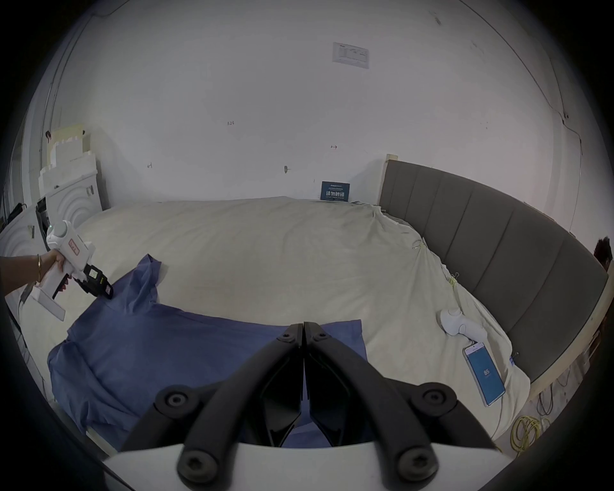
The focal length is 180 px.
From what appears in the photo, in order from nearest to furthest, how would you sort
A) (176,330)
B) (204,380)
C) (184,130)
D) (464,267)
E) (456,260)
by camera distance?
(204,380)
(176,330)
(464,267)
(456,260)
(184,130)

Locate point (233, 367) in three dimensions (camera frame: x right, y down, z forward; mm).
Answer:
(-117, 192, 232)

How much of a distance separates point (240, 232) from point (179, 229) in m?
0.274

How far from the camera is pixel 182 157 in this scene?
0.888 m

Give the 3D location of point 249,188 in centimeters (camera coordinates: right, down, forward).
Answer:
(-34.9, -35.3, 103.9)

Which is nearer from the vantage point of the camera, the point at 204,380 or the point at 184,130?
the point at 204,380

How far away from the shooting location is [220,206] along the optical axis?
867 mm

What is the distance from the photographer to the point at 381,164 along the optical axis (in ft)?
3.330

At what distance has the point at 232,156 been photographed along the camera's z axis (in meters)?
0.934

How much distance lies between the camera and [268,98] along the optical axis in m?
0.785

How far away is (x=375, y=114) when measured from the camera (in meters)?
0.854

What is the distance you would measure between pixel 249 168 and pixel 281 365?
1098 mm

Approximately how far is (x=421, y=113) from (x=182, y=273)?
1.492 m

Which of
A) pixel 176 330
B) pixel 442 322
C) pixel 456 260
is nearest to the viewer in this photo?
pixel 176 330

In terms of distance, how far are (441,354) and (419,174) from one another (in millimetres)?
672

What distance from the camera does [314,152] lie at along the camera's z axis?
967 millimetres

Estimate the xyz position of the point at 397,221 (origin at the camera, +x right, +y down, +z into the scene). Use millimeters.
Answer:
(396, -109, 737)

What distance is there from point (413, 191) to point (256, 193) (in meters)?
0.864

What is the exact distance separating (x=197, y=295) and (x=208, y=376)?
0.189 metres

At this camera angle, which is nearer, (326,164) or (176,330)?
(176,330)

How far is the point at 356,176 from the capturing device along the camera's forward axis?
1.049 meters

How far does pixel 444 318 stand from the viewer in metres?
0.302

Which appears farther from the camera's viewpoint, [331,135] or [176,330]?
[331,135]
